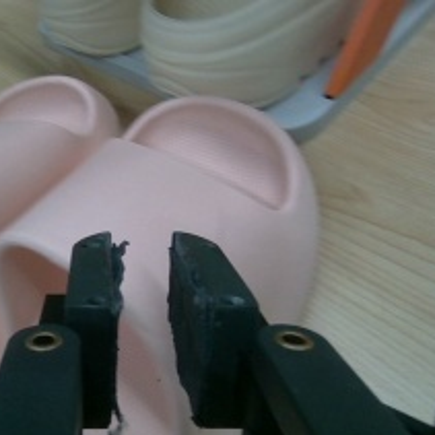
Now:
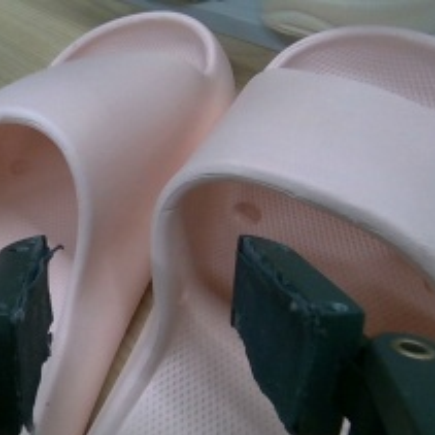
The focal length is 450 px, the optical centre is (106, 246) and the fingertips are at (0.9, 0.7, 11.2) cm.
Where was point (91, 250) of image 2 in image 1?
out of view
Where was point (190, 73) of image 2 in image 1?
[64, 137]
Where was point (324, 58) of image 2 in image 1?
[170, 122]
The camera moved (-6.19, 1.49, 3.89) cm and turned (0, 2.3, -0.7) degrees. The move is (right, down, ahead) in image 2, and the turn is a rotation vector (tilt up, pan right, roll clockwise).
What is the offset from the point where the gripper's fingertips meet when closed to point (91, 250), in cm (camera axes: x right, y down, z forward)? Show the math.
Match in image 1: out of view, so can't triangulate
Depth: about 14.7 cm
Right of the camera = (x - centre x) * depth / focal length = (91 - 106) * 14.7 / 450 = -0.5 cm
Down from the camera = (y - centre y) * depth / focal length = (250 - 246) * 14.7 / 450 = 0.1 cm
From the fingertips = (right, down, depth) - fingertips = (-0.5, 0.1, 14.7) - (0.9, 0.7, 11.2) = (-1.4, -0.6, 3.5) cm
Between the fingers? no
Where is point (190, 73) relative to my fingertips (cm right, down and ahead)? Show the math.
Match in image 1: (64, 137)
Lens distortion: small
Corrected for the turn = (64, 137) rotated by (0, -2.3, 0.7) degrees = (47, 136)
Shift in x = 47 - 190 = -143 px
Pixels from centre = 47 - 106 = -59 px
Depth = (focal length * move right - pixels from centre * move ahead) / shift = (450 * (-6.19) - (-59) * 3.89) / (-143) = (-2785.5 - (-229.51)) / (-143) = -2555.99 / (-143) = 17.9 cm
Right of the camera = (x - centre x) * depth / focal length = (190 - 106) * 17.9 / 450 = 3.3 cm
Down from the camera = (y - centre y) * depth / focal length = (73 - 246) * 17.9 / 450 = -6.9 cm
From the fingertips = (right, down, depth) - fingertips = (3.3, -6.9, 17.9) - (0.9, 0.7, 11.2) = (2.4, -7.6, 6.7) cm
Between the fingers? no
